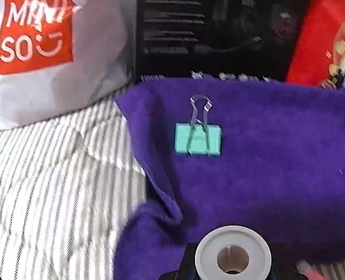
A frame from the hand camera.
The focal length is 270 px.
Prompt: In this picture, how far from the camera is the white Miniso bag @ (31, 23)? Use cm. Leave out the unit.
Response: 20.9

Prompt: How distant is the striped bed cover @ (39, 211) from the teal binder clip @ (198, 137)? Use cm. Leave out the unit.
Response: 15.9

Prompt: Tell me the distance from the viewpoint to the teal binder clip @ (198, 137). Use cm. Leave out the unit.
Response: 25.0

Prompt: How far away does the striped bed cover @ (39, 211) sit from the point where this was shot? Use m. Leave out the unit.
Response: 0.209

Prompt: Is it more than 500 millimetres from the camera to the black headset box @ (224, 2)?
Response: nope

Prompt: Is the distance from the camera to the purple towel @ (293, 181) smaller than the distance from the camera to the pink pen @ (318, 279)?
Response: nope

